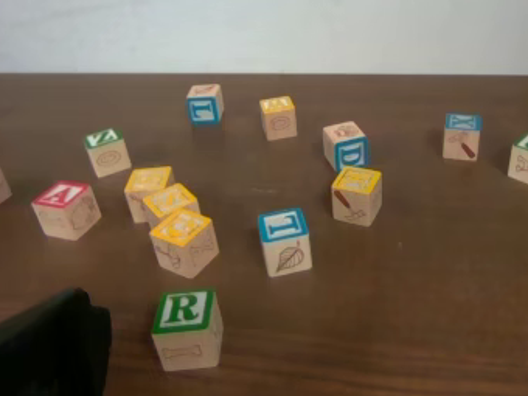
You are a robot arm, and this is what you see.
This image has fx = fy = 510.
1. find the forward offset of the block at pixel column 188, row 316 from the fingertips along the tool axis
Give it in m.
About 0.136 metres
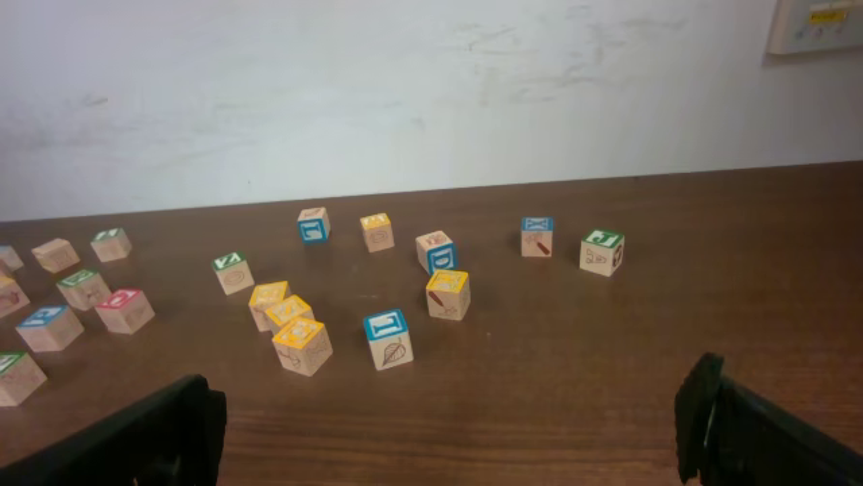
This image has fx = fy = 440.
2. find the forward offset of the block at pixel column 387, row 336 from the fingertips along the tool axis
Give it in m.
About 0.197 metres
